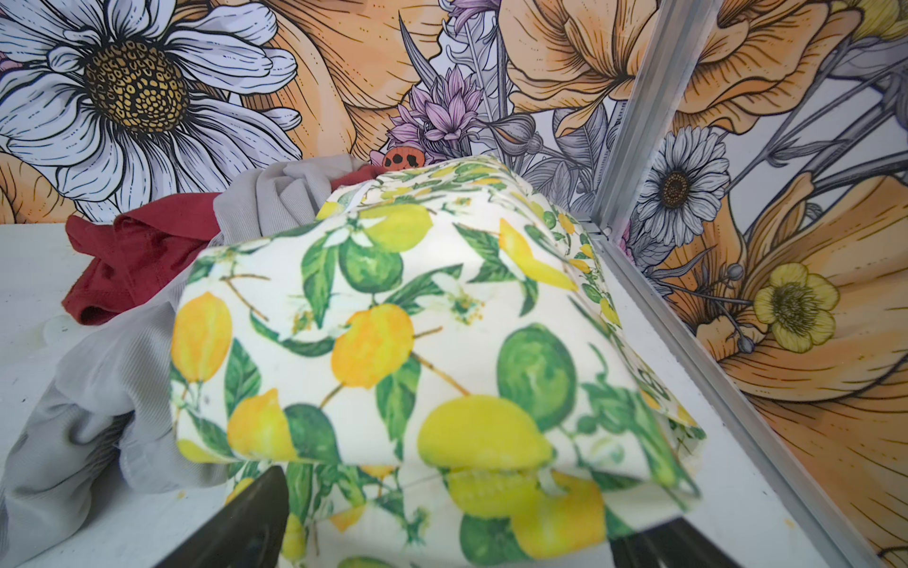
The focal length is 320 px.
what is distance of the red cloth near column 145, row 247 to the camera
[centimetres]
Around 28.1 cm

